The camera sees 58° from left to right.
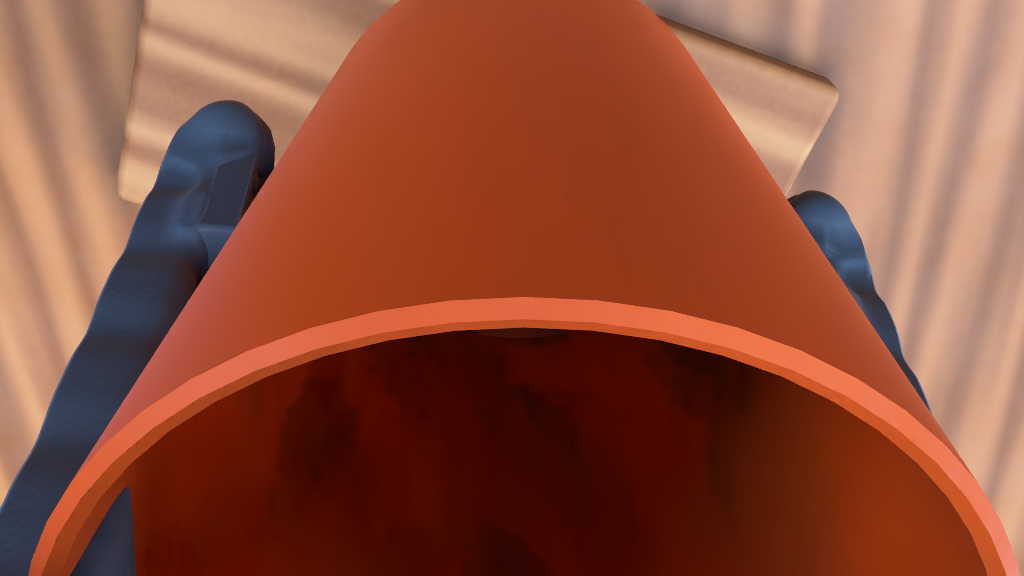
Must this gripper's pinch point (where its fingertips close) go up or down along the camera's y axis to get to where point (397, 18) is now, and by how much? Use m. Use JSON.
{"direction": "up", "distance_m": 0.035}

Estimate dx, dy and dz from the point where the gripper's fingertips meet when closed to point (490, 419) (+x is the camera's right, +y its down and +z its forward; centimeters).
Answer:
(-0.5, 3.8, 1.1)

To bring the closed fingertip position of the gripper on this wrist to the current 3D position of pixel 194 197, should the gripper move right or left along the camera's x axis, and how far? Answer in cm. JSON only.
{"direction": "left", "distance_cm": 4.9}

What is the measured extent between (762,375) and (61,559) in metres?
0.108

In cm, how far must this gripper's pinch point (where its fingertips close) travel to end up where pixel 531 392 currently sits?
3.9

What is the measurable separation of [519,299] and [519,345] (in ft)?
0.479

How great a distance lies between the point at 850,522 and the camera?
4.62 inches

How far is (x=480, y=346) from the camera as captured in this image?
0.682 ft

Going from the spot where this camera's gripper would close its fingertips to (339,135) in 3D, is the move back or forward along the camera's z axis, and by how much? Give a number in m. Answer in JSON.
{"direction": "back", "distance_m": 0.068}

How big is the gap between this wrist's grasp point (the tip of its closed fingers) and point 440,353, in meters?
0.039

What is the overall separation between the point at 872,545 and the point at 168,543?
0.085 meters

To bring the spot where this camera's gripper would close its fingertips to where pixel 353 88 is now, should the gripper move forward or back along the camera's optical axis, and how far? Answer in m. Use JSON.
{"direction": "back", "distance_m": 0.048}

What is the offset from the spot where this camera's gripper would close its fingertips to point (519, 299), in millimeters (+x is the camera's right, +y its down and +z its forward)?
(0, 12, -112)

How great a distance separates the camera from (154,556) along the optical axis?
10.7 centimetres

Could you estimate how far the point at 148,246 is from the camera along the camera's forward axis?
0.431 ft

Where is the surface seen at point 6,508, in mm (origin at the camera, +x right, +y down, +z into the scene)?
(-48, 21, 88)

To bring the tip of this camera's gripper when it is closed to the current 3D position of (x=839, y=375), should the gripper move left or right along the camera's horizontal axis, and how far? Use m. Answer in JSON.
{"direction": "right", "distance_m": 0.023}

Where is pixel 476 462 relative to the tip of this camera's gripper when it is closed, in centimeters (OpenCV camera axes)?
(-0.8, 4.5, 0.0)

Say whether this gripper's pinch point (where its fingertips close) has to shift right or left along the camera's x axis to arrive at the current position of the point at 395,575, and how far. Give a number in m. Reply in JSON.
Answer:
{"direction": "left", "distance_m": 0.020}

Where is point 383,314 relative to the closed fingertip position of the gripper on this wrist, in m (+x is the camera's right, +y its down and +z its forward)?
(-0.010, 0.013, -0.112)
